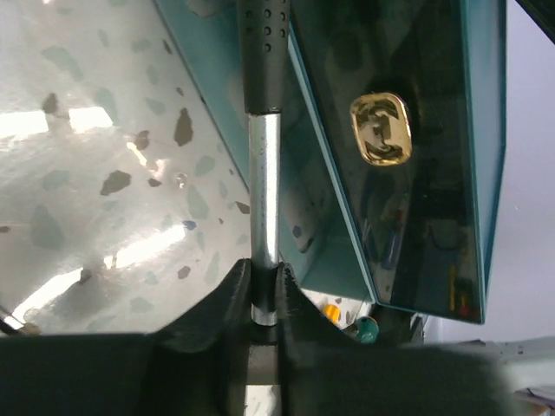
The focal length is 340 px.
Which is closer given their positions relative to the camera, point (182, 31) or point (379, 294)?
point (182, 31)

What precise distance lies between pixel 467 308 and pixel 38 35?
0.295m

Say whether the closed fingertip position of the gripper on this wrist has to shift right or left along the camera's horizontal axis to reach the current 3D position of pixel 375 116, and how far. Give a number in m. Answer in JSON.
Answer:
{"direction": "right", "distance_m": 0.053}

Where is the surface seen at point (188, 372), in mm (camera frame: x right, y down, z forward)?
(-13, 22, 46)

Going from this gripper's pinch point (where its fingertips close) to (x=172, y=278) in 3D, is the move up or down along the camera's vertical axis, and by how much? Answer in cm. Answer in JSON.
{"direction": "down", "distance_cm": 1.9}

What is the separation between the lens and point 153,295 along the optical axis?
207 mm

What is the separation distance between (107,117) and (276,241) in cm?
11.8

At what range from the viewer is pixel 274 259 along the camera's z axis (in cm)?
13.8

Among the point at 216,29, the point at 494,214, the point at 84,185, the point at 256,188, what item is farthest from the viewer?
the point at 494,214

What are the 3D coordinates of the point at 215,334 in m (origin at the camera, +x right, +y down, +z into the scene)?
(-0.014, 0.026, 0.071)

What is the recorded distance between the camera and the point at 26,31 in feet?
0.491

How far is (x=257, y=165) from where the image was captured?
0.131 m

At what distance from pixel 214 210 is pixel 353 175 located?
0.333ft

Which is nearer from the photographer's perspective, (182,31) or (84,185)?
(84,185)

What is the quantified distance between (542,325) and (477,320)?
0.729 metres

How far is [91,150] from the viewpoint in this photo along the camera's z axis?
0.570 ft

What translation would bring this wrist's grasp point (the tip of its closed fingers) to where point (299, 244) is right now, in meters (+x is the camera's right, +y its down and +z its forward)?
(0.025, 0.009, 0.188)

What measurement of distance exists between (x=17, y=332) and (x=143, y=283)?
0.063 meters

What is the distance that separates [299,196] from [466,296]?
16.8 cm

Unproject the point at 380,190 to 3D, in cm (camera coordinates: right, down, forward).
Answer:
(6.0, -1.3, 21.0)

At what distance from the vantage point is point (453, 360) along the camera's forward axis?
32 millimetres

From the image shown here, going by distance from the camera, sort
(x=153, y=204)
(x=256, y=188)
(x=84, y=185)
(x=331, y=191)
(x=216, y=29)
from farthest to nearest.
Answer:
(x=331, y=191) > (x=216, y=29) > (x=153, y=204) > (x=84, y=185) > (x=256, y=188)

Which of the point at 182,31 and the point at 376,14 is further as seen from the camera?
the point at 182,31

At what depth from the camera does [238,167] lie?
0.261m

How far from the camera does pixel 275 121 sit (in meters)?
0.127

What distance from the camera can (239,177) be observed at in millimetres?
264

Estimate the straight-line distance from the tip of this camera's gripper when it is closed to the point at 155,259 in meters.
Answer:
0.092
